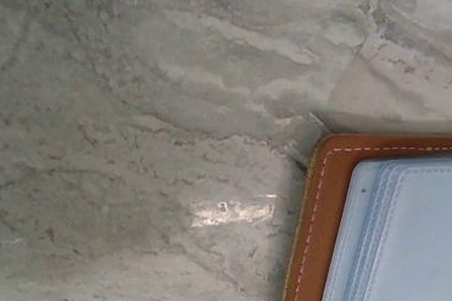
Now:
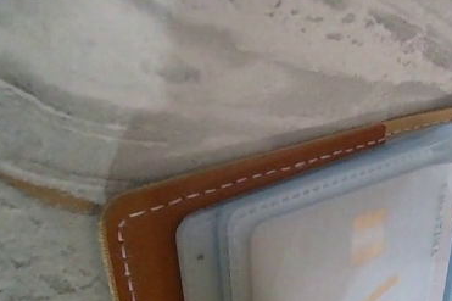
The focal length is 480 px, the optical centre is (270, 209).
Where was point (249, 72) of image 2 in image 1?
[426, 119]
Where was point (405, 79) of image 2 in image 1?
out of view
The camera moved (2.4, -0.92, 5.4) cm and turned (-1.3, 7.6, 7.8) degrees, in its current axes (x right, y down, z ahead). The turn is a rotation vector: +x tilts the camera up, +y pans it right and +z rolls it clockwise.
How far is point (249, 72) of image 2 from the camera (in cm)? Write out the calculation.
Match in image 1: (426, 119)
Lens distortion: small
Corrected for the turn = (426, 119) rotated by (1.3, -7.6, -7.8) degrees = (345, 95)
Disparity in x = 345 − 249 = 96 px
Pixels from centre = 345 − 270 = 75 px
Depth = (focal length × move right − pixels from centre × move ahead) ÷ disparity = (480 × 2.4 − 75 × 5.4) ÷ 96 = (1152 − 405) ÷ 96 = 747 ÷ 96 = 7.8 cm
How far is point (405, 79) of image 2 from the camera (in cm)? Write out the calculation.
Match in image 1: out of view, so can't triangulate
Estimated depth ≈ 9.7 cm
